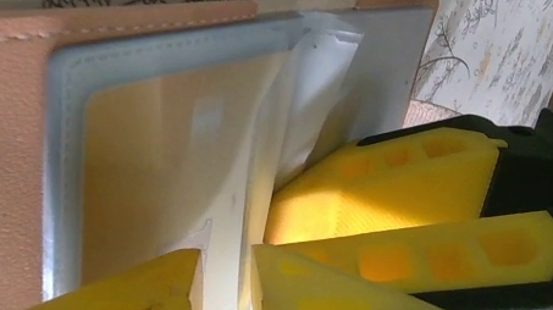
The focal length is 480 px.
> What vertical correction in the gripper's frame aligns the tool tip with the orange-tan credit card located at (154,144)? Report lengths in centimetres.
2.4 cm up
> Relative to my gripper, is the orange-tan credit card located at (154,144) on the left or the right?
left
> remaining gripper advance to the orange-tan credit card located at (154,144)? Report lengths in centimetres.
0.9 cm
